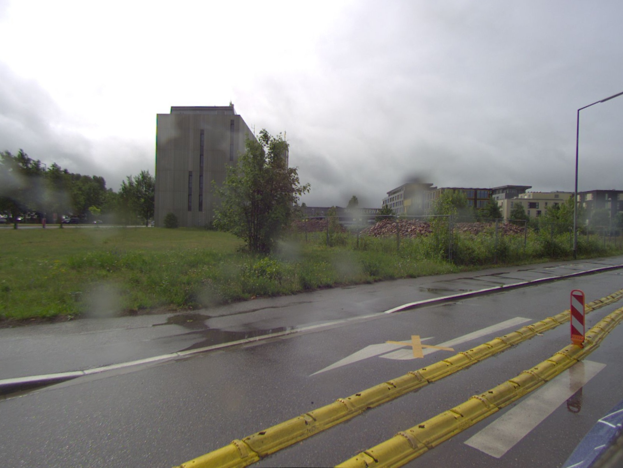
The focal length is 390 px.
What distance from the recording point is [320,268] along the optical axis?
1145 cm

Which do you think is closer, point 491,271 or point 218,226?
point 491,271

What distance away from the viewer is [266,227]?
15.6m

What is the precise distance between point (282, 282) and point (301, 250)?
11.7 metres

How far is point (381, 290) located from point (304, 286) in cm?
181

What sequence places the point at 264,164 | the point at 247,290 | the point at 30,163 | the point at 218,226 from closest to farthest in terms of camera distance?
the point at 247,290 → the point at 218,226 → the point at 264,164 → the point at 30,163

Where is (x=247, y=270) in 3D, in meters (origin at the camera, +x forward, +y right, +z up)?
(8.93, -1.50, -0.81)

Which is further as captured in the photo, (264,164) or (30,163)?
(30,163)

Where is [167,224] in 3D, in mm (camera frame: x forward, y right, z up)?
(75278, -28346, 1739)

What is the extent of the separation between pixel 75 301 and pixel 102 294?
47cm

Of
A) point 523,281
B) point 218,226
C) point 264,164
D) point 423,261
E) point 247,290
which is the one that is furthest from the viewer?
point 264,164

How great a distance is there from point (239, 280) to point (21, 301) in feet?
12.8

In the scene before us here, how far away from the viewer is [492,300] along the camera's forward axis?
8.75 m

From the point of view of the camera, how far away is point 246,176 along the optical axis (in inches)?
666

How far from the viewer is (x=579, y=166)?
22.4 metres

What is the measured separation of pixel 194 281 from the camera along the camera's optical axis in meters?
8.57

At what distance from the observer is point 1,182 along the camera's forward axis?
49.9 metres

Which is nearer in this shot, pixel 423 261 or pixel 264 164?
pixel 423 261

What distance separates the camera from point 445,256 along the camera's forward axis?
48.9 ft

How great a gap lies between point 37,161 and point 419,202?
65.3m

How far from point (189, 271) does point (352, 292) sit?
4.48m

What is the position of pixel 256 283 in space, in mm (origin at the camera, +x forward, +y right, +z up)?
(8349, -1189, -1027)

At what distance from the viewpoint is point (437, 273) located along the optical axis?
12701 mm
